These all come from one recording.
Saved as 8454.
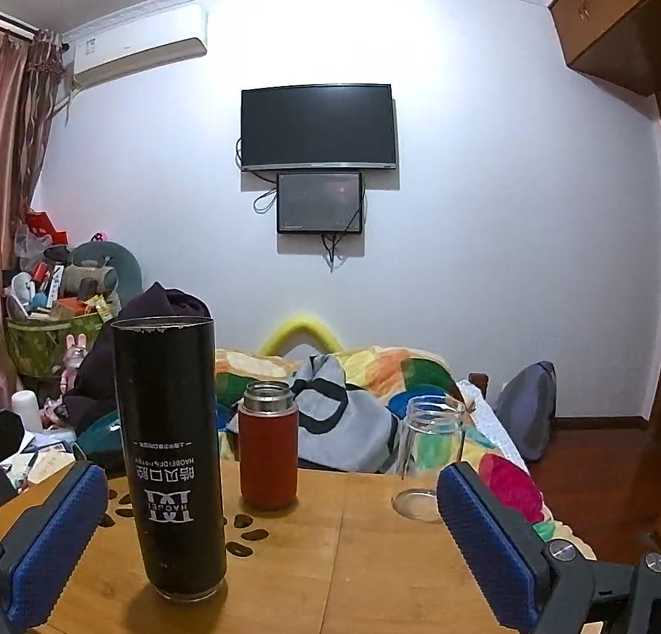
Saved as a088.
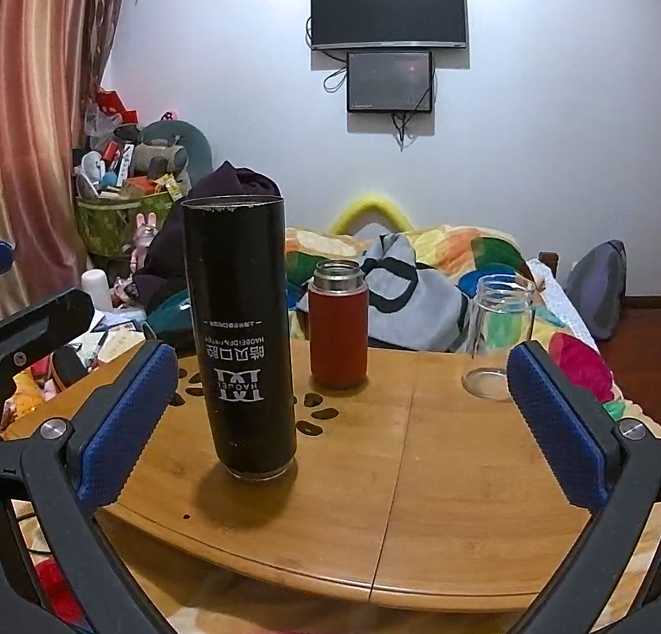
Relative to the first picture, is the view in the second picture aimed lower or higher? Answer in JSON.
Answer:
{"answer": "lower"}
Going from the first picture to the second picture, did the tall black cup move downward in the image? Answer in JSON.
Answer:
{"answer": "no"}
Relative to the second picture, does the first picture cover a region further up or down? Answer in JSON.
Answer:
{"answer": "up"}
